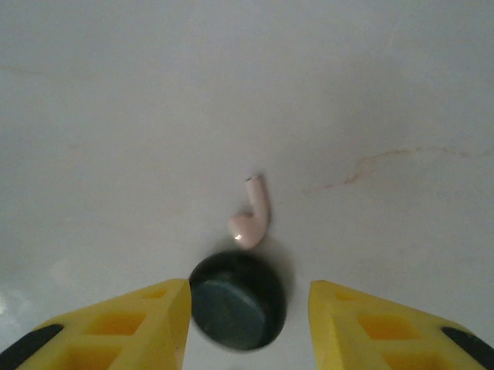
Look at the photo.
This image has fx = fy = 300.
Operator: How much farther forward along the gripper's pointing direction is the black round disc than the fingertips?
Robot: ~2.8 centimetres
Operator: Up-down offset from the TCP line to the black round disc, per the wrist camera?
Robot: down by 3.3 centimetres
